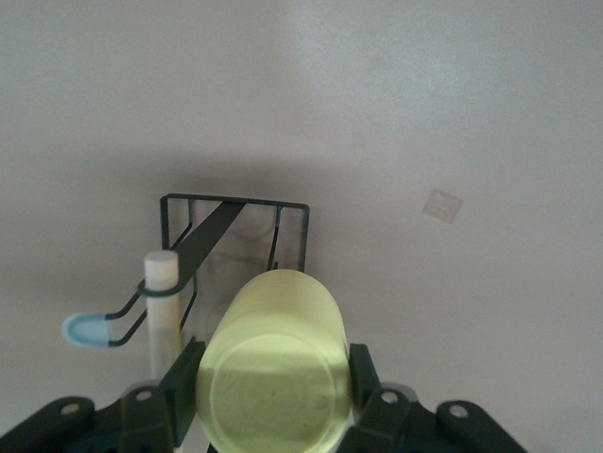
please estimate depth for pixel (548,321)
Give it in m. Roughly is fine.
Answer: 0.35
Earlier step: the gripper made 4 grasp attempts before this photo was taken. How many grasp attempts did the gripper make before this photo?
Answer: The gripper made 4 grasp attempts.
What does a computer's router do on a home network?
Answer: It passes data between the devices at home and the internet.
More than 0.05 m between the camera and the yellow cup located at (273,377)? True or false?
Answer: True.
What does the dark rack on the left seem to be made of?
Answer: Coated metal wire
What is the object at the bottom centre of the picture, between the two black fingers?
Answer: It is a pale yellow-green cup.
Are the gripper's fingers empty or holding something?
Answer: Holding something
